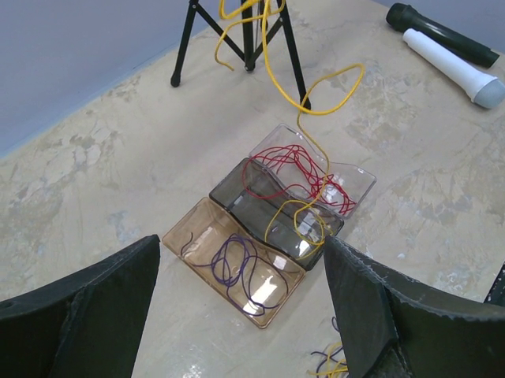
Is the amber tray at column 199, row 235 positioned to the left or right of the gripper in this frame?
left
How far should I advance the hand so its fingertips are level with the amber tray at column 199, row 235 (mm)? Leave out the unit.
166
